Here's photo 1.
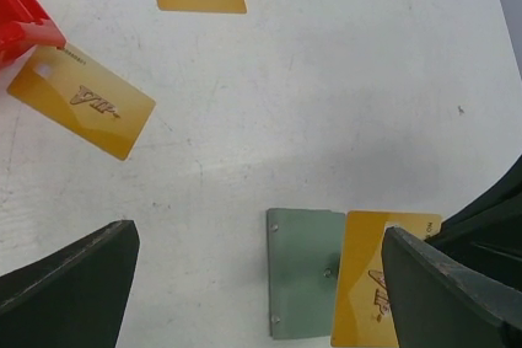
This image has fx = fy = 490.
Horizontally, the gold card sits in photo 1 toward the left.
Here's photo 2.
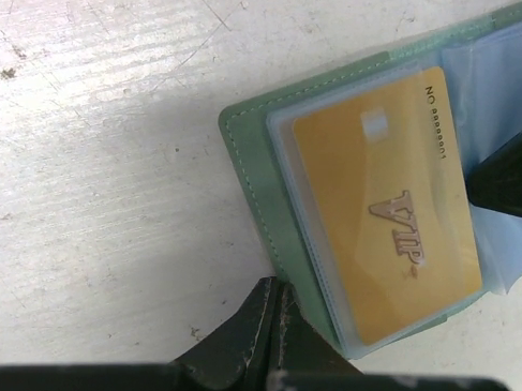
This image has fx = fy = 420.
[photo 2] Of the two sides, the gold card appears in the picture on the right.
